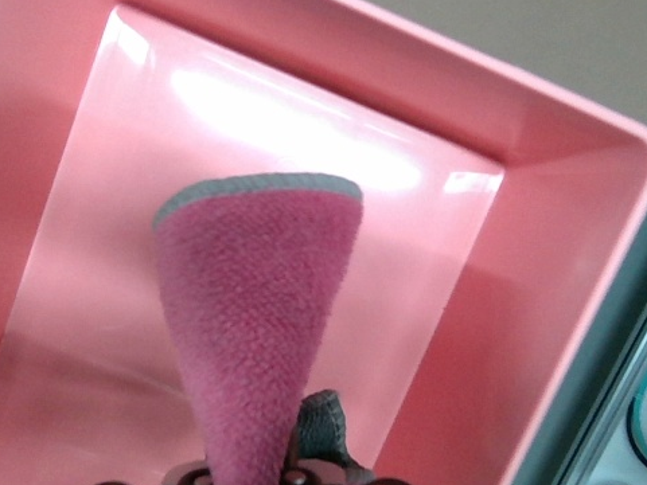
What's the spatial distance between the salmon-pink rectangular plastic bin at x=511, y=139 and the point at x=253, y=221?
Approximately 5.9 inches.
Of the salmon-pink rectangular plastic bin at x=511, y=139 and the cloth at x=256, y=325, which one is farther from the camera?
Looks like the salmon-pink rectangular plastic bin.
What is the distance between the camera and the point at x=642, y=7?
I'd say 11.1 inches.
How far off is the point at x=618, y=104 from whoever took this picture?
11.3 inches or so.
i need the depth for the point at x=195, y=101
Approximately 10.1 inches.
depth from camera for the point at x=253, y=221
5.4 inches or so.
